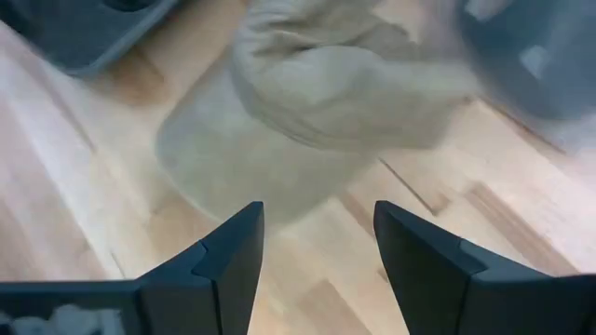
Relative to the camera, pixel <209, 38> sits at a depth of 27 centimeters.
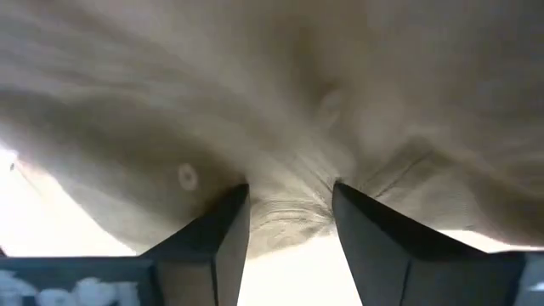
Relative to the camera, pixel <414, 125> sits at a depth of 10 centimeters.
